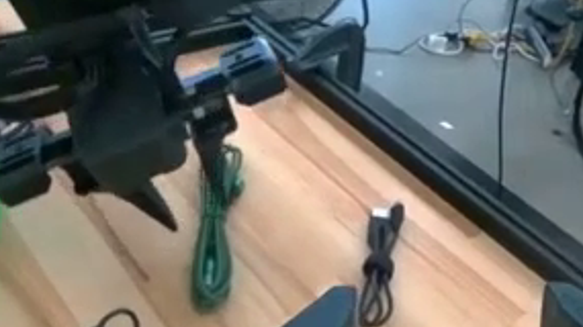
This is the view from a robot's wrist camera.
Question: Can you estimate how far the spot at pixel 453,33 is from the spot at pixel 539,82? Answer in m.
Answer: around 0.44 m

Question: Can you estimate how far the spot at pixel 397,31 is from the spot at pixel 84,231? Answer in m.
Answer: around 2.37 m

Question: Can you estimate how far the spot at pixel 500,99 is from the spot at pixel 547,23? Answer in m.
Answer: around 0.65 m

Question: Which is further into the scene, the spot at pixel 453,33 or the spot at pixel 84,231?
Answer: the spot at pixel 453,33

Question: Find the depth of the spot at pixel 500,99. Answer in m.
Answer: around 2.35 m

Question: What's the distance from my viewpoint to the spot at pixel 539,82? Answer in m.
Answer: around 2.48 m

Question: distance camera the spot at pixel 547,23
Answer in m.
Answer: around 2.76 m

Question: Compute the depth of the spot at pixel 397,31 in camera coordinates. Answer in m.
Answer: around 2.72 m

